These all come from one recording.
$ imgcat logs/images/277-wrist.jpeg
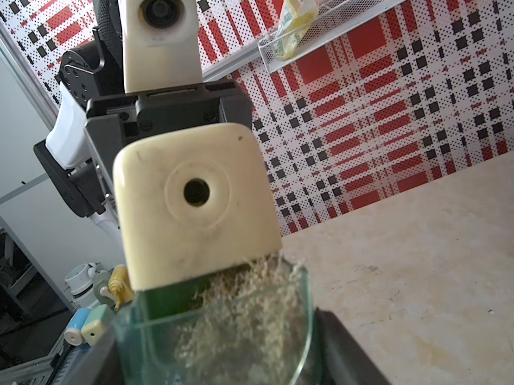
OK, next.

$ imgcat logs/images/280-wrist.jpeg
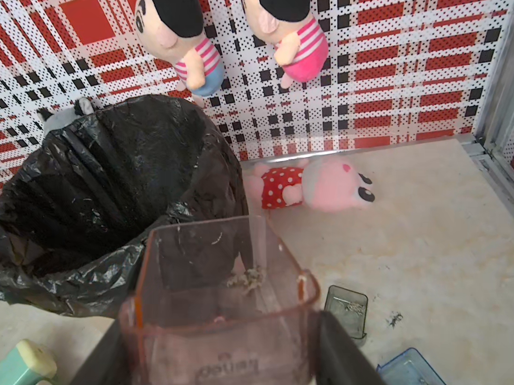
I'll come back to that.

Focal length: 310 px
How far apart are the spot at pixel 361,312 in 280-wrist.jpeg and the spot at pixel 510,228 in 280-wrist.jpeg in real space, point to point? 0.255 metres.
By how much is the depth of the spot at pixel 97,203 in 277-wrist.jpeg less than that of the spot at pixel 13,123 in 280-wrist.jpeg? 0.173 metres.
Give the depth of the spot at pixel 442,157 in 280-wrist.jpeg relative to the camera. 0.614 metres.
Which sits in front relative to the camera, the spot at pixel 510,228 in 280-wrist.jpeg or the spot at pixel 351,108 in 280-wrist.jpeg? The spot at pixel 510,228 in 280-wrist.jpeg.
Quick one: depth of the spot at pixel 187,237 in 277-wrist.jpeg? 0.100 metres.
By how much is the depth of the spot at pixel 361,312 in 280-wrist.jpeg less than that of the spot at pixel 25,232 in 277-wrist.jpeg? 0.434 metres.
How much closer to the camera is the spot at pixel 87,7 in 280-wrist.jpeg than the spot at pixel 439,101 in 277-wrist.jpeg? 0.260 metres.
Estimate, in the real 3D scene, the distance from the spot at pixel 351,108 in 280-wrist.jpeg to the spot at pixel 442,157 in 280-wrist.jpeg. 0.181 metres.
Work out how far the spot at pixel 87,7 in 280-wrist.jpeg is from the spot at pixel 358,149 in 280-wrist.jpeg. 0.581 metres.
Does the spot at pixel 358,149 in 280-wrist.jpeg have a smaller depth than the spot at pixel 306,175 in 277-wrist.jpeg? Yes.
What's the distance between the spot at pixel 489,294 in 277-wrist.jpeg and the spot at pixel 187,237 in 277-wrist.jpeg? 0.552 metres.
